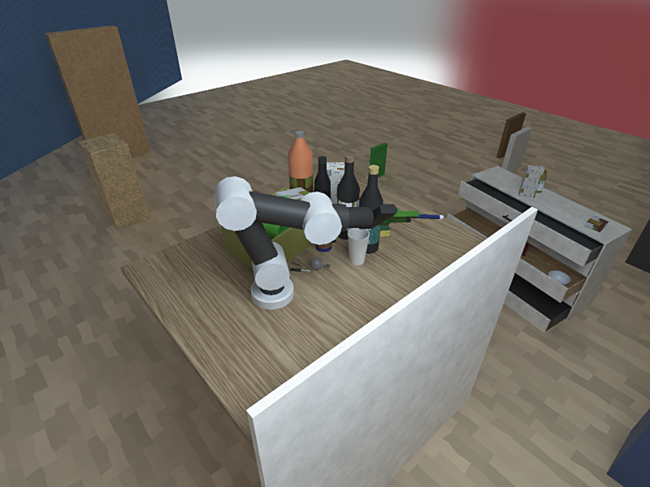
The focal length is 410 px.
How far does the bottle at (301, 164) lie from the point of view of this shot (m)? Number only. 1.45
What's the distance to the cup at (357, 245) from the camera position (m)? Number only. 1.28
So how far away from us is the surface at (484, 473) in this picture (m)? Number only. 1.64
Checking: how far is the cup at (357, 245) from the bottle at (301, 164) (m)? Number only. 0.38
Tell me the distance from the camera to the surface at (384, 226). Give it in m. Number only. 1.46
Which sits closer to the camera, the surface at (365, 232) or the surface at (331, 198), in this frame? surface at (365, 232)
At what distance from the camera does the surface at (349, 184) appear (m)? Number only. 1.33
